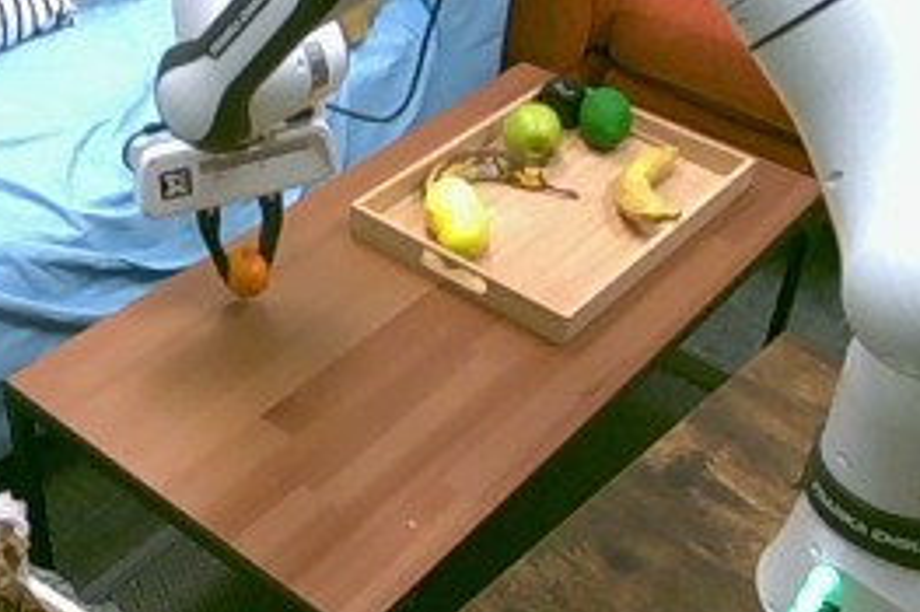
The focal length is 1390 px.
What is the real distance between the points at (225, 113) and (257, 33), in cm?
8.3
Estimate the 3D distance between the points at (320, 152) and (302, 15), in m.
0.327
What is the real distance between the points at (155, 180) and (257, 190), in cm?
10.4
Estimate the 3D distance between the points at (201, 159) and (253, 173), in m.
0.057
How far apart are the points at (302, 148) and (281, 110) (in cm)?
18.2
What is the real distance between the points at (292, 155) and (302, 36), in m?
0.304
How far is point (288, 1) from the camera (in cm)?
105.3
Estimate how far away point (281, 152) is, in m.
1.354
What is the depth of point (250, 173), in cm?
135.2
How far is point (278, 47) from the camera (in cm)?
107.5
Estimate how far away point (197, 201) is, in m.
1.349
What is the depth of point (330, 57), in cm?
120.1
